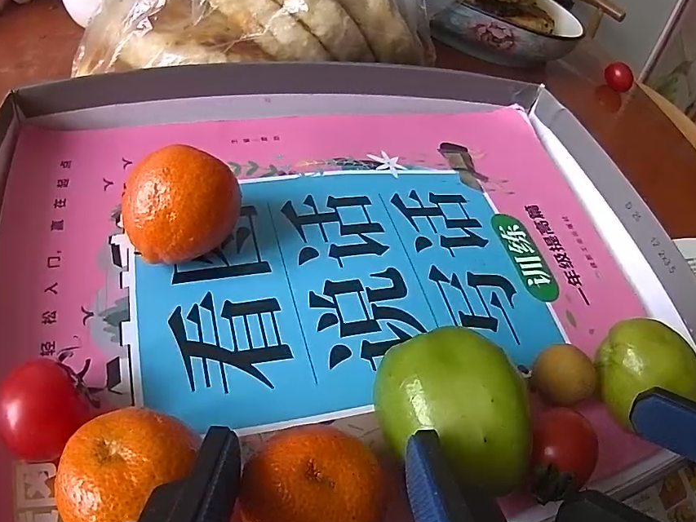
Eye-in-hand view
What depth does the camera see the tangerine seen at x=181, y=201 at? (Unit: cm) around 15.7 cm
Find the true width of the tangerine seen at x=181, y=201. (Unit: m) around 0.042 m
